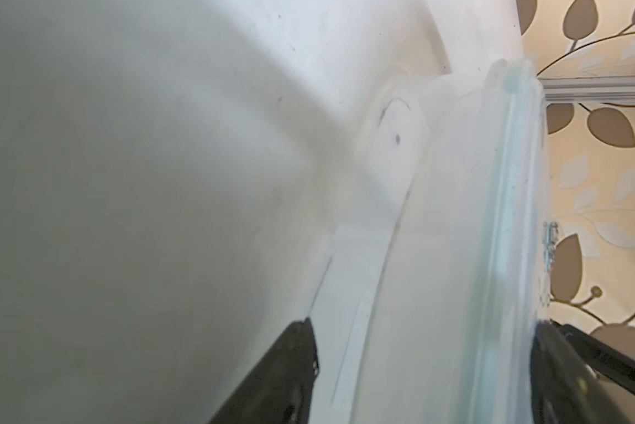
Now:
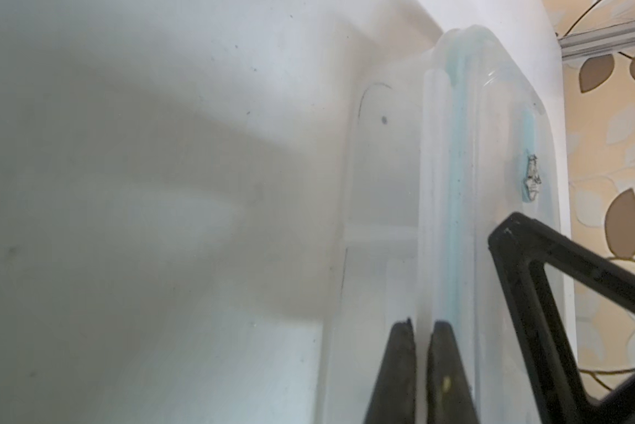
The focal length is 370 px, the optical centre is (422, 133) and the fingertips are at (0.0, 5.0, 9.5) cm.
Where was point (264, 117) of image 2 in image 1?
[294, 106]
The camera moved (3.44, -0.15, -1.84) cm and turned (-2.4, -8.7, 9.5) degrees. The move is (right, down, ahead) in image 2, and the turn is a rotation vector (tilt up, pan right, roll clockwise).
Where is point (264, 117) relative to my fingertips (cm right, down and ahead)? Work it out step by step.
In image 1: (294, 106)
Lens distortion: small
Corrected for the turn = (294, 106) rotated by (2.4, 8.7, -9.5) degrees = (350, 108)
Disparity in x = 350 - 264 = 86 px
Pixels from centre = 350 - 422 = -72 px
Depth = (focal length * move right - pixels from centre * move ahead) / disparity = (370 * 3.44 - (-72) * (-1.84)) / 86 = (1272.8 - 132.48) / 86 = 1140.32 / 86 = 13.3 cm
Right of the camera = (x - centre x) * depth / focal length = (264 - 422) * 13.3 / 370 = -5.7 cm
Down from the camera = (y - centre y) * depth / focal length = (117 - 133) * 13.3 / 370 = -0.6 cm
From the fingertips = (right, down, depth) - fingertips = (-5.7, -0.6, 13.3) - (0.0, 5.0, 9.5) = (-5.7, -5.6, 3.8) cm
Would closing now pinch that exact spot? no
